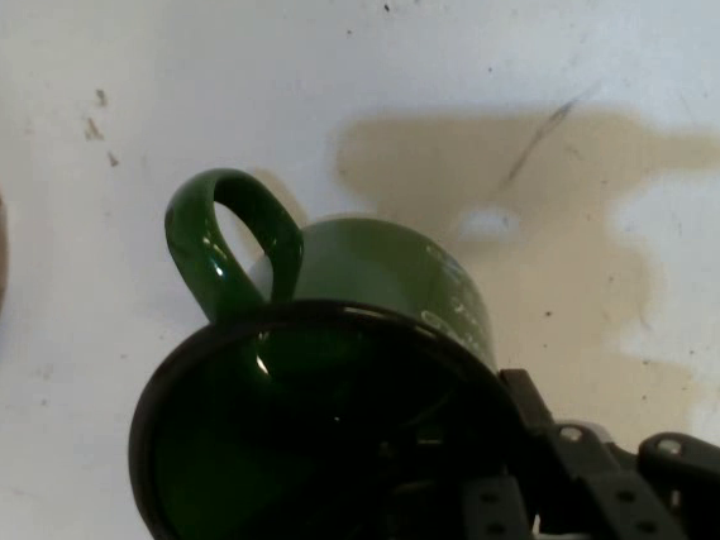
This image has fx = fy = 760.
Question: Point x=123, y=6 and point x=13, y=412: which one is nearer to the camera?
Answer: point x=123, y=6

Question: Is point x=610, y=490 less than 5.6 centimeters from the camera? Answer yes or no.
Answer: no

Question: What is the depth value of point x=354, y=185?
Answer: 24.9 centimeters

